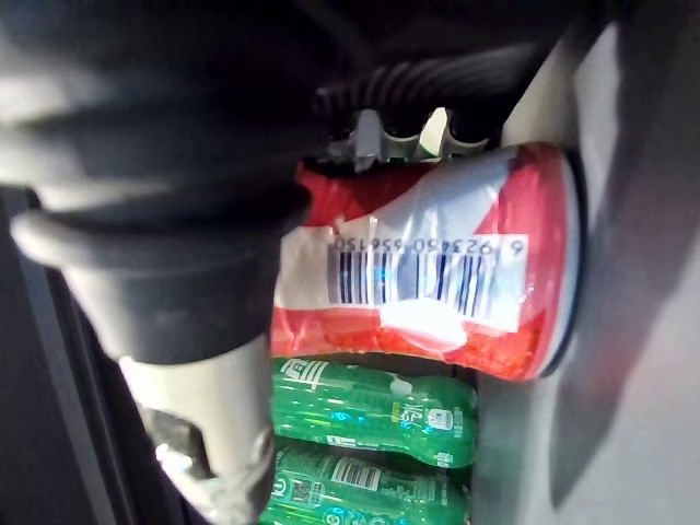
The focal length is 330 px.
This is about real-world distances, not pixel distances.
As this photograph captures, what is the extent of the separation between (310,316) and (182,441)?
0.135 feet

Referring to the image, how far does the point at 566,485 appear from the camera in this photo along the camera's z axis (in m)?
0.08

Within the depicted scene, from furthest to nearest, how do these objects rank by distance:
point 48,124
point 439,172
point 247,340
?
point 439,172
point 247,340
point 48,124

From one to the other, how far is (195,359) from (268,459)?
0.03 m

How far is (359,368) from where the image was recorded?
0.818 ft

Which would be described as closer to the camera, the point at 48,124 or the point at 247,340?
the point at 48,124

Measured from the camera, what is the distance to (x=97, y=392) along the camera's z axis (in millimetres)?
302

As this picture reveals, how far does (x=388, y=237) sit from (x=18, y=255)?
12.55 inches

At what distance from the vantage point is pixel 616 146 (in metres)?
0.06

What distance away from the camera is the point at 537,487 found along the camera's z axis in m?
0.10

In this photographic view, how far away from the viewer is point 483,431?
0.19 meters

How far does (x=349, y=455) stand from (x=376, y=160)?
23.8cm

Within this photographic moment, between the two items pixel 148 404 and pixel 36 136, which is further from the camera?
pixel 148 404

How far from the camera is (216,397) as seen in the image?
6.5 centimetres

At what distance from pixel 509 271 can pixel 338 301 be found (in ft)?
0.14

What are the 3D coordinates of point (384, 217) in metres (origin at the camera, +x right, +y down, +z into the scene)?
(0.011, -0.015, 0.085)

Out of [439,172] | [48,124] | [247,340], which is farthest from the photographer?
[439,172]

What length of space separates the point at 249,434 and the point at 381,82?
0.269 feet

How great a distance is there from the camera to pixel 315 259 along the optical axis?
9.0cm

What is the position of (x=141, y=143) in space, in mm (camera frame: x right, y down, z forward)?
(-26, -17, 43)

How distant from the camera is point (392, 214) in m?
0.09

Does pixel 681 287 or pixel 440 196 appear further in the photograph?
pixel 440 196

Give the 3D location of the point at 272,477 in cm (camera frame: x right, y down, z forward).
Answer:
(-1.6, 4.9, 8.0)
